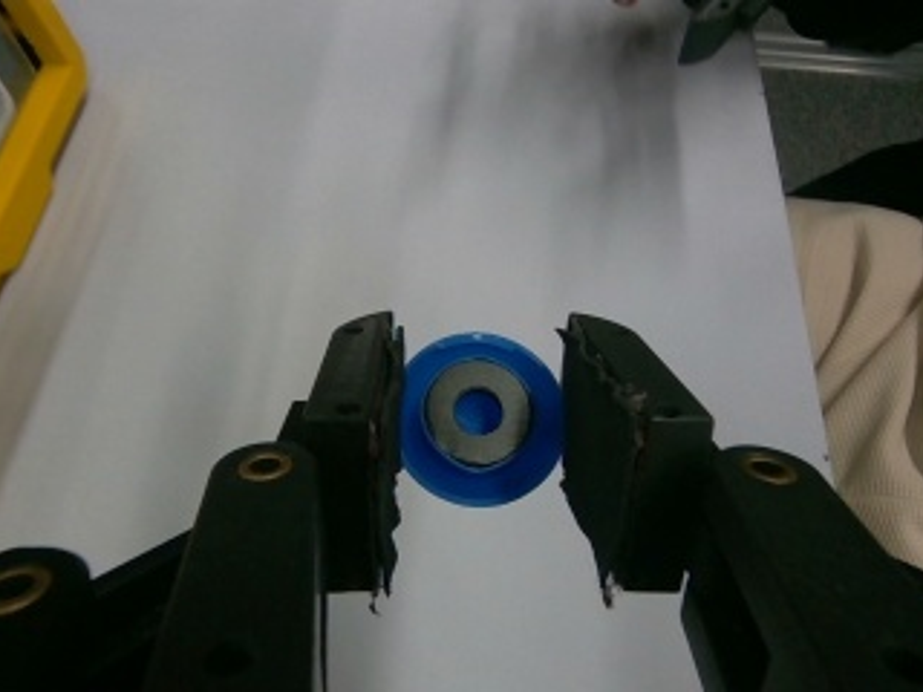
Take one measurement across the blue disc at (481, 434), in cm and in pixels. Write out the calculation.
True size ~ 2.5 cm
Edges: (481, 333), (481, 506)
Size in the image = 506 - 333 = 173 px
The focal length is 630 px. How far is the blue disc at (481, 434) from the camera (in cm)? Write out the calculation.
Depth = focal length * true size / size in the image = 630 * 2.5 / 173 = 9.1 cm
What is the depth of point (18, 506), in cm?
24.6
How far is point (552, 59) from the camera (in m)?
0.35
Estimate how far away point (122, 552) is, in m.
0.24
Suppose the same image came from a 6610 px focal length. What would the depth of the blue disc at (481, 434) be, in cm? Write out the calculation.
Depth = focal length * true size / size in the image = 6610 * 2.5 / 173 = 95.5 cm
